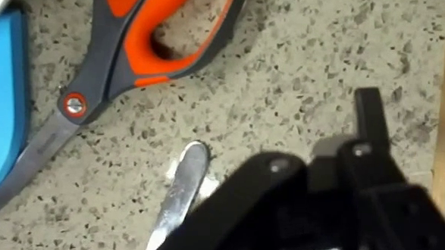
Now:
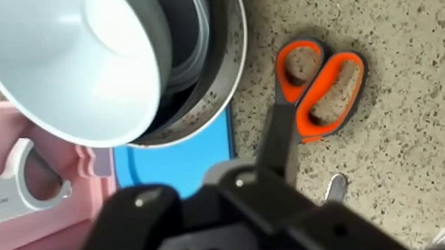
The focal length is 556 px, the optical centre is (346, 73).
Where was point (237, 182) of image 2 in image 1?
on the gripper
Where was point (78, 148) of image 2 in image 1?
out of view
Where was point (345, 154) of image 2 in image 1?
[209, 109]
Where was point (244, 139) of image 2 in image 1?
[46, 78]
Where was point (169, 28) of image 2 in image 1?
out of view
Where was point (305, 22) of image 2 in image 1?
out of view
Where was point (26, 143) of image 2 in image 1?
out of view
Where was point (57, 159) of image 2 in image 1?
out of view
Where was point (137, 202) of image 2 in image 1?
on the gripper
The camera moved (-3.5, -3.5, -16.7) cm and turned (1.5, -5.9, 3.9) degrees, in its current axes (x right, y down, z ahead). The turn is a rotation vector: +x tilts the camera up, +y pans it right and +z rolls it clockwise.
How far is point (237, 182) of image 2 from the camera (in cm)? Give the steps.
Same point in image 1: it moves with the camera, so can't triangulate
Depth by eye ≈ 11.3 cm
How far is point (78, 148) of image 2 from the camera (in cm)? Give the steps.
Same point in image 1: out of view, so can't triangulate
Depth by eye ≈ 46.0 cm
